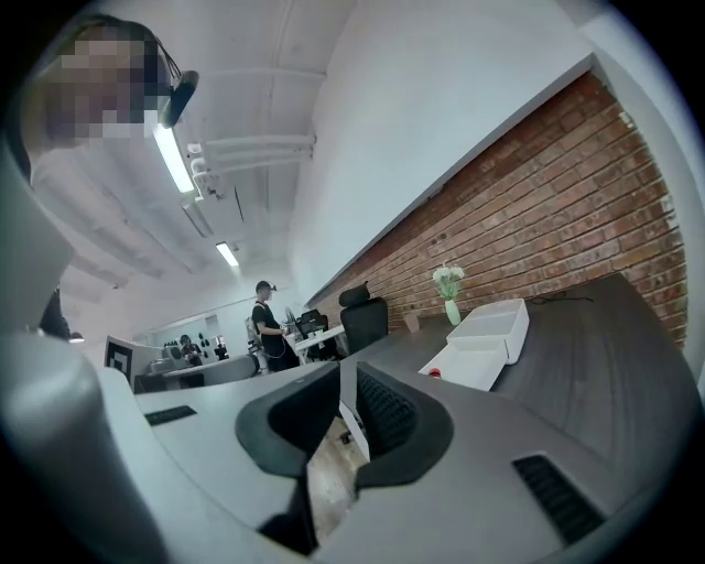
What's the camera's distance to the surface at [196, 297]? Round it.
Answer:
about 13ft
Which has the larger depth value, the box at [485, 346] or the surface at [223, 328]?
Answer:
the surface at [223, 328]
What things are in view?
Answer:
Gripper, desk, white open box, vase of flowers, office chair, people, brick wall, ceiling lights
Give the 3D distance separating the surface at [284, 190] and the box at [485, 346]. Round it.
Answer:
about 10ft
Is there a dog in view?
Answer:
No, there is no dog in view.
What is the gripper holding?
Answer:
Nothing
